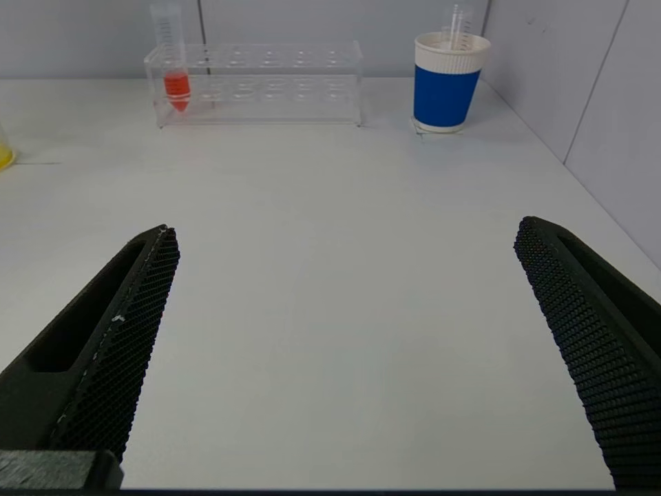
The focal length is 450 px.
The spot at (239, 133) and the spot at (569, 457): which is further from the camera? I think the spot at (239, 133).
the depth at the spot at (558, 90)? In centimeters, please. About 46.7 centimetres.
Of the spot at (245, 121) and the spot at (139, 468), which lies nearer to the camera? That would be the spot at (139, 468).
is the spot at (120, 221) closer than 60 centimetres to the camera Yes
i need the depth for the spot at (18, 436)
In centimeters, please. 6.2 centimetres from the camera.
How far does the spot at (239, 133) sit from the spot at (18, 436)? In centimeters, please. It comes to 47.0 centimetres.
